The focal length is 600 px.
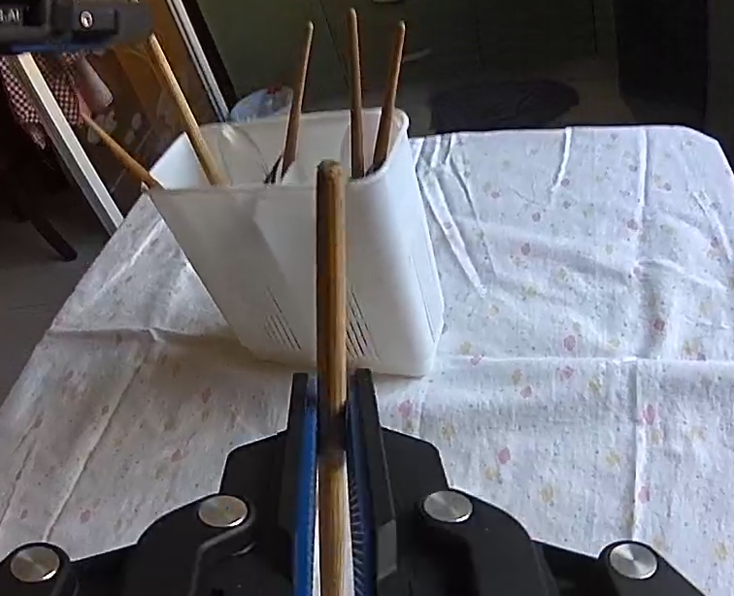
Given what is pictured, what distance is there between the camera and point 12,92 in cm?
131.2

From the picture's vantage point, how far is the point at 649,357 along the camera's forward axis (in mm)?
339

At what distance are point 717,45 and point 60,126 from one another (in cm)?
131.2

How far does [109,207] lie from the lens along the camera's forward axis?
128.3 centimetres

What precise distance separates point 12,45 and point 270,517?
0.575 ft

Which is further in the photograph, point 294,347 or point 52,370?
point 52,370

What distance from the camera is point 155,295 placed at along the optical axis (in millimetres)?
502

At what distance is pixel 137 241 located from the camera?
22.35 inches

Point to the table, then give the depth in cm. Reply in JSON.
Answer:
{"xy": [618, 290], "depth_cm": 38.1}

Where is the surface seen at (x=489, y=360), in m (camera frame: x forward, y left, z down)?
(0.369, -0.077, 0.040)

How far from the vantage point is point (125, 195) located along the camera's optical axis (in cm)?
137.2

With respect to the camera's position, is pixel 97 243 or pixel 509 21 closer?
pixel 509 21

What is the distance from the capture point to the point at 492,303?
0.402 metres

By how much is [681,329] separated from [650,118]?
129.1 cm

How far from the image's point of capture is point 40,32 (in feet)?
0.556

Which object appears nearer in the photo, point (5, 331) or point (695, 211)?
point (695, 211)

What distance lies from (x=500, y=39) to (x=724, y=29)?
1119mm

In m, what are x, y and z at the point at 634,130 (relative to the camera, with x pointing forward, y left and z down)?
(0.495, -0.248, -0.148)

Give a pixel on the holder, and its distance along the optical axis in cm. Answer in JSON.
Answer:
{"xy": [270, 265], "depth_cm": 32.7}
